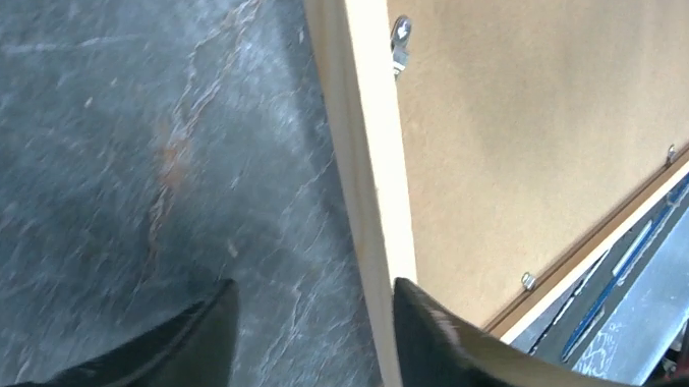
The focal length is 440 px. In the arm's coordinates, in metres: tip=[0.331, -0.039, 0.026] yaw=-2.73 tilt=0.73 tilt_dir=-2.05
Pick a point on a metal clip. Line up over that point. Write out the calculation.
Metal clip: pixel (400, 33)
Going straight down, the gripper lands at: (282, 263)
Error right in the picture: about 0.043 m
Error up in the picture: about 0.078 m
Picture right, in the arm's axes = (cos(yaw), sin(yaw)) = (cos(-2.73), sin(-2.73)) = (-0.916, -0.400)
Picture up, in the arm's axes = (-sin(yaw), cos(yaw)) = (0.400, -0.916)
Move = error right * picture right + error up * picture up = 0.043 * (-0.916, -0.400) + 0.078 * (0.400, -0.916) = (-0.008, -0.089) m
Target = tip + move = (0.331, -0.039) + (-0.008, -0.089) = (0.323, -0.128) m
Distance to move = sqrt((-0.008)^2 + (-0.089)^2) = 0.089 m
Already lined up (within 0.02 m)? 0.089 >= 0.02, so no
